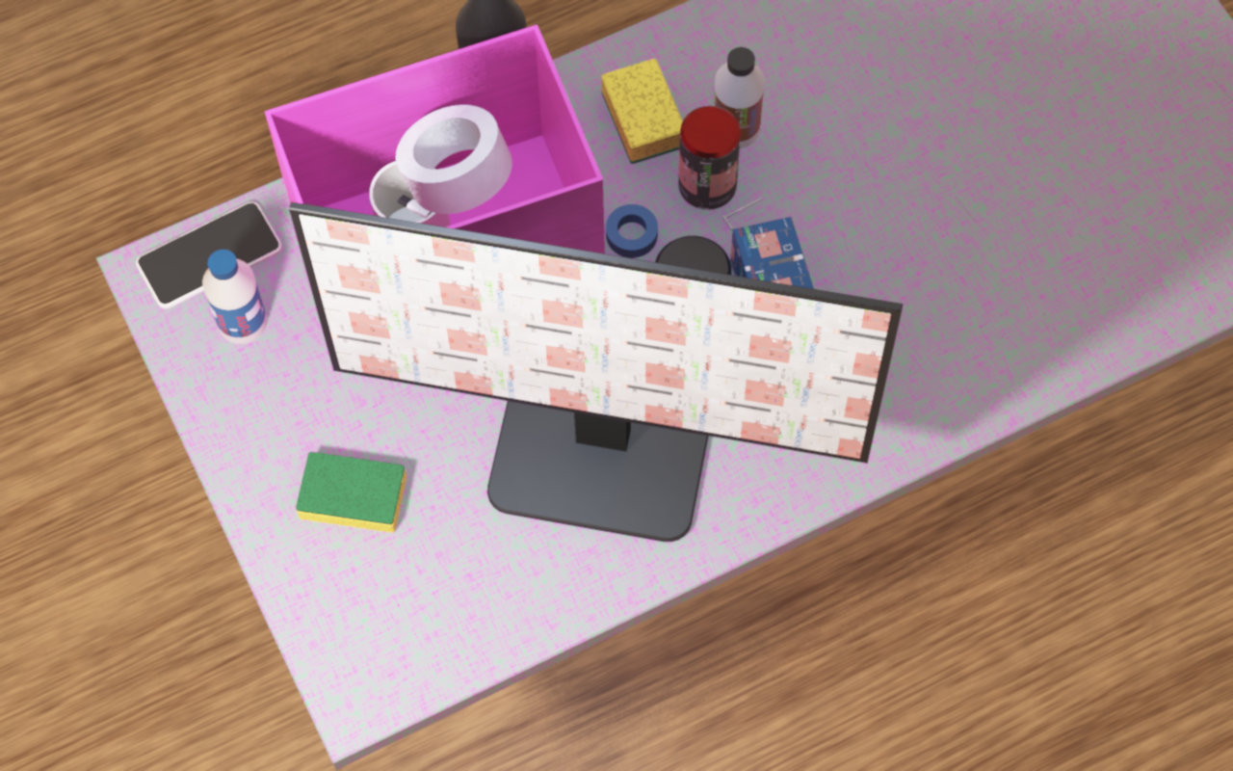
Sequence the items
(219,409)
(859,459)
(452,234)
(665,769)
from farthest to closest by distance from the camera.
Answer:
1. (665,769)
2. (219,409)
3. (859,459)
4. (452,234)

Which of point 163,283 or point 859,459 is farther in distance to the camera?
point 163,283

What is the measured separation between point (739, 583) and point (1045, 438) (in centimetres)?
49.7

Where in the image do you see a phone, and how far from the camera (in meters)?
[192,250], 2.632 meters

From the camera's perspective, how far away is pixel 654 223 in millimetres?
2629

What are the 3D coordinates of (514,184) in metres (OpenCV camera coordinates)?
(-0.114, -0.226, 2.670)

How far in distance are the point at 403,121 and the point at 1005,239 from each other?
679 mm

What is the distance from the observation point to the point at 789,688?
325.9 centimetres

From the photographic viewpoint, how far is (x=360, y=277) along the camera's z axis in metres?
2.240

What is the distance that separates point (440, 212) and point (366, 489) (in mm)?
302

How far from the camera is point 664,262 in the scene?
2590 millimetres

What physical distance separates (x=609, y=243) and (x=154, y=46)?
1.342 m

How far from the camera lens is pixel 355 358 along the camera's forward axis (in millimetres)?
2415

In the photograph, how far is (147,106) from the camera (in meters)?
3.660

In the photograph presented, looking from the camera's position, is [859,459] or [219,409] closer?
[859,459]

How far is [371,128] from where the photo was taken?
2.554 metres

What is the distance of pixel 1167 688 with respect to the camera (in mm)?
3255

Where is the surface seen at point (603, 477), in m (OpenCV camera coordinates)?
(-0.014, 0.097, 2.511)
